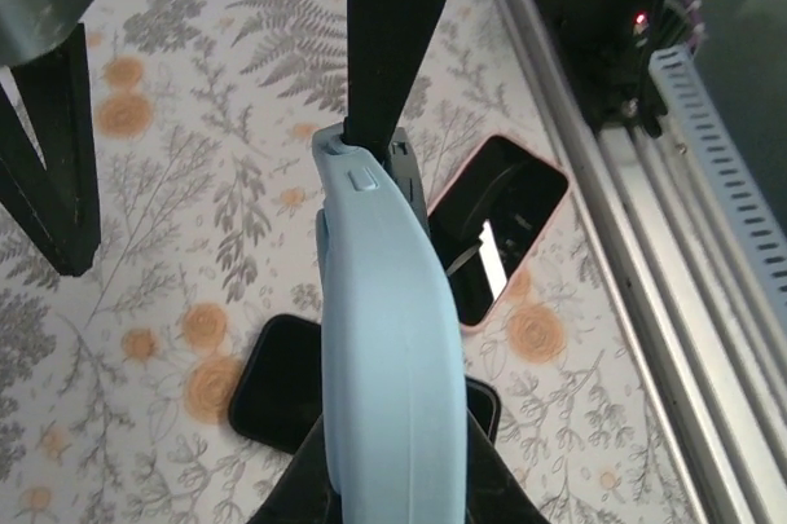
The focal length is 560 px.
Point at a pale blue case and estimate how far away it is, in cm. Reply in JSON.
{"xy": [392, 349], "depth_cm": 5.4}
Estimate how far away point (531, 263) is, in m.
0.392
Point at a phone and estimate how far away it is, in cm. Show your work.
Location: (491, 211)
Opposite edges: (439, 198), (526, 257)
Size in pixels = √((526 − 439)² + (257 − 198)²) = 105 px
Physical size ≈ 7.2 cm
Depth = focal length × physical size ÷ size in pixels = 560 × 7.2 ÷ 105 = 38.4 cm
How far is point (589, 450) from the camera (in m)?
0.339
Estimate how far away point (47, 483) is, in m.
0.300
